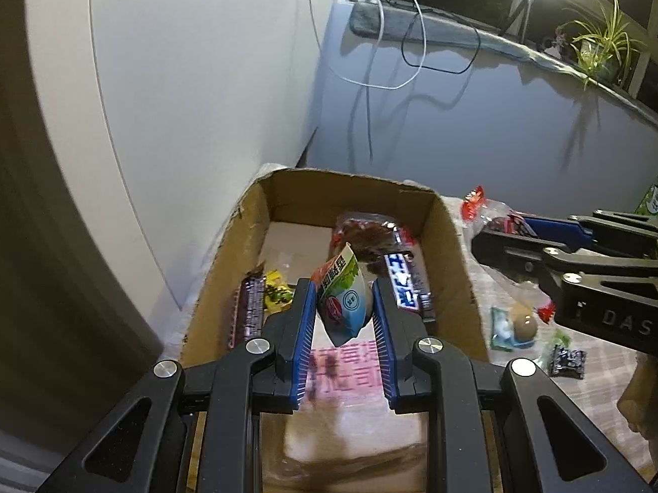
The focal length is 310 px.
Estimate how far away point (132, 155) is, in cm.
14.5
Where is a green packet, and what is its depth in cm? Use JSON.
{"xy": [342, 299], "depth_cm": 10.6}
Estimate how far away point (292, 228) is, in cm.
29.6
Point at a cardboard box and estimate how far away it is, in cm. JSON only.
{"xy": [309, 197], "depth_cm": 28.9}
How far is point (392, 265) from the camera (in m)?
0.245
